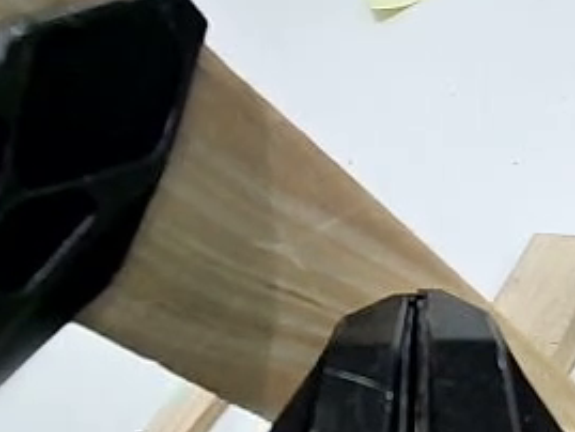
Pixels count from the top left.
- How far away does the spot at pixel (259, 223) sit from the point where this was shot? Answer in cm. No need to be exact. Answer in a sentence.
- The camera sees the spot at pixel (259, 223) at a depth of 9 centimeters.
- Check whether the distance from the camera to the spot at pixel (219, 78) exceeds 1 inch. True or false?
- true
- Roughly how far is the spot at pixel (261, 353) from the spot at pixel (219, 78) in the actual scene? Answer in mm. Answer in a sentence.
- In the real scene, the spot at pixel (261, 353) and the spot at pixel (219, 78) are separated by 39 millimeters, point to point.
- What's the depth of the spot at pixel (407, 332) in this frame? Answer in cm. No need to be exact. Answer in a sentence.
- The spot at pixel (407, 332) has a depth from the camera of 8 centimeters.
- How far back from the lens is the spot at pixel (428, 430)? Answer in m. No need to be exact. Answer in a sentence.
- From the lens, the spot at pixel (428, 430) is about 0.06 meters away.
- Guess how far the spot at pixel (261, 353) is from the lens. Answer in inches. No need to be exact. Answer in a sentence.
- The camera sees the spot at pixel (261, 353) at a depth of 4 inches.
